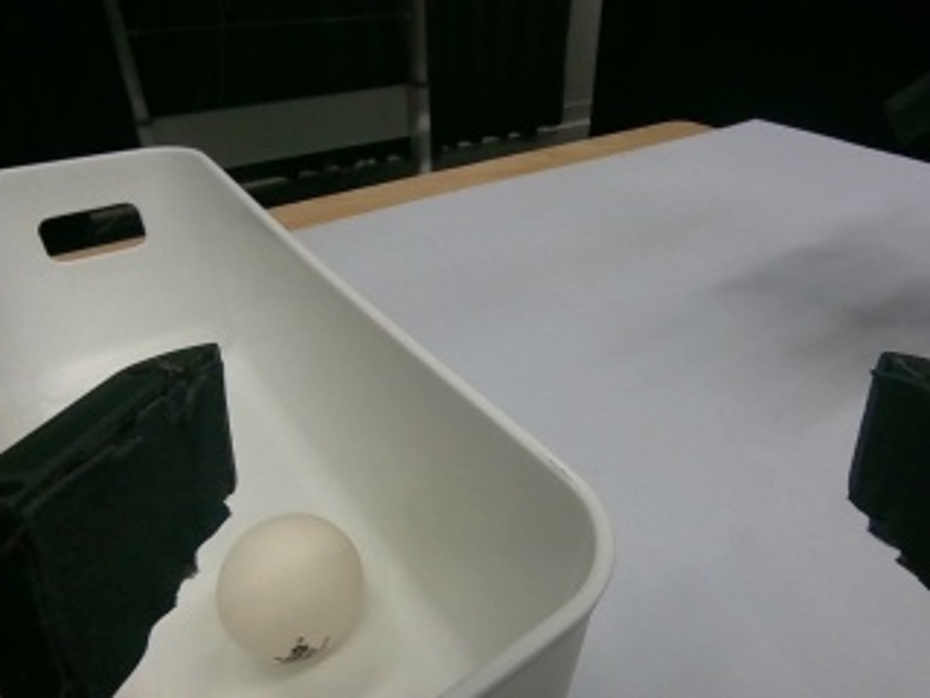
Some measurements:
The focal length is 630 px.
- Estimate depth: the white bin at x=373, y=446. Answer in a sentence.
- In camera coordinates, the white bin at x=373, y=446 has a depth of 190 millimetres.
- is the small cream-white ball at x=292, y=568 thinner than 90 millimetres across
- yes
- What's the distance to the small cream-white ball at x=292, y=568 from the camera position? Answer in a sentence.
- From where the picture was taken, the small cream-white ball at x=292, y=568 is about 171 millimetres away.
